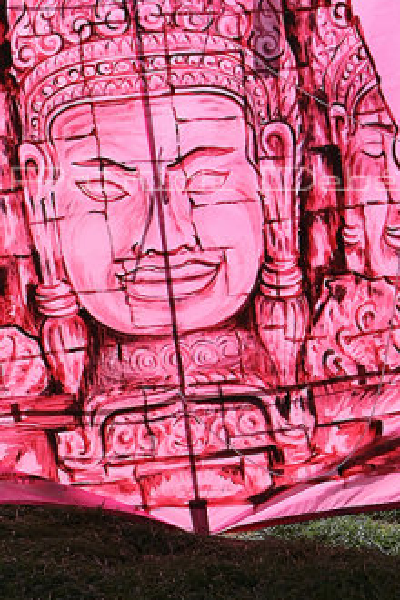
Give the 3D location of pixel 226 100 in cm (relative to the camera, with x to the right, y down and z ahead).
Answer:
(7, -51, 478)

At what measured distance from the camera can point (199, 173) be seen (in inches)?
190

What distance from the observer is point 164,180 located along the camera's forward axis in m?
4.84

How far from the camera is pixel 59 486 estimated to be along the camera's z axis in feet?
15.5

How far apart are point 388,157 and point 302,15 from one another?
0.44 metres

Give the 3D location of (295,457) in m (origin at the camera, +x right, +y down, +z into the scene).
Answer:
(0.24, 0.40, 4.76)

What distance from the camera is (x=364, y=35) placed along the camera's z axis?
15.9 feet

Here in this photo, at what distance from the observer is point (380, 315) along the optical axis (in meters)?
4.88

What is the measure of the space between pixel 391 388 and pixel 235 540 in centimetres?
57

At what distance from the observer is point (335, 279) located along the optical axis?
4.83 m

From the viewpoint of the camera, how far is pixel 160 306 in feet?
15.8

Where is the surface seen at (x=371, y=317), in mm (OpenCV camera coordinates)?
(445, 44, 4865)

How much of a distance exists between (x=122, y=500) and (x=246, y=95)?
107 centimetres

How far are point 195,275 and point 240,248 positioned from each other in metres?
0.14

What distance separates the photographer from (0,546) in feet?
15.4

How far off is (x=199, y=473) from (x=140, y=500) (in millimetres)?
159

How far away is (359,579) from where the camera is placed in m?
4.45

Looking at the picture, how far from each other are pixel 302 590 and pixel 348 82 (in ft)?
4.33
